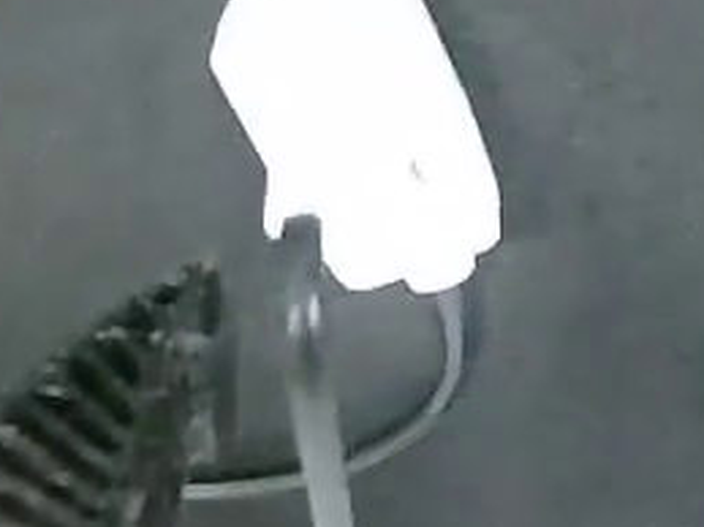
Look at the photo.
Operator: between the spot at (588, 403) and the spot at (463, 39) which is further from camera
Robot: the spot at (588, 403)
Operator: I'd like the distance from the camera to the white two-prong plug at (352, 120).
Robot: 17.9 centimeters
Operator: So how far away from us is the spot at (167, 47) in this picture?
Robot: 19.3 centimeters
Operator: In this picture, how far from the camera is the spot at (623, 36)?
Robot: 18.7 centimeters
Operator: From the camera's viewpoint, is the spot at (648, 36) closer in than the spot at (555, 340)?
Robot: yes
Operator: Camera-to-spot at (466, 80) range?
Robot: 19.3 centimeters
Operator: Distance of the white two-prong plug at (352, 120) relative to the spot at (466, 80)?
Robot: 2.4 centimeters
